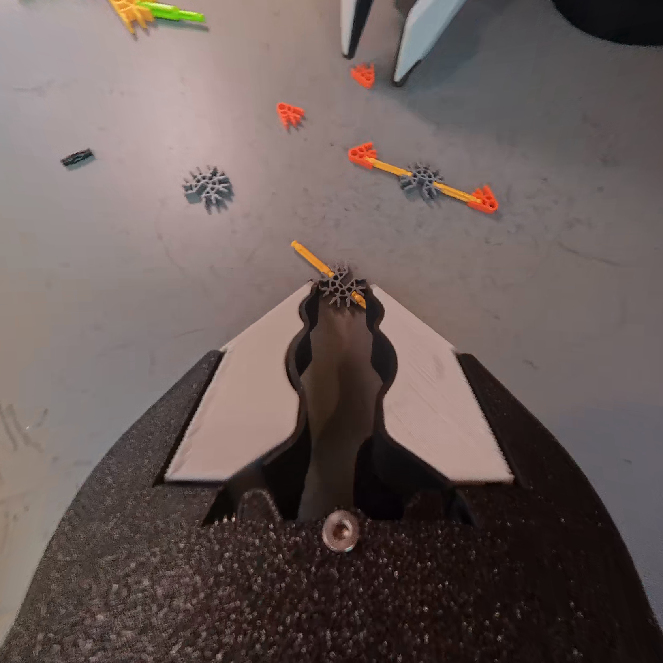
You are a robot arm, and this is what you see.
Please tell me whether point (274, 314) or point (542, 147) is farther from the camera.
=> Point (542, 147).
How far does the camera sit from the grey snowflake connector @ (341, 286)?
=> Approximately 6.0 inches.
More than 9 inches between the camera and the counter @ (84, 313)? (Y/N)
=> N.
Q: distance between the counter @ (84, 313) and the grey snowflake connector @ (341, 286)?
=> Approximately 4.6 inches.
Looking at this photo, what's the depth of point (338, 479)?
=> Approximately 5.4 inches.
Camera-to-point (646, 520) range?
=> Approximately 5.2 inches.
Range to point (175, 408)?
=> Approximately 3.1 inches.
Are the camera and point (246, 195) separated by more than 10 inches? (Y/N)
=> N.
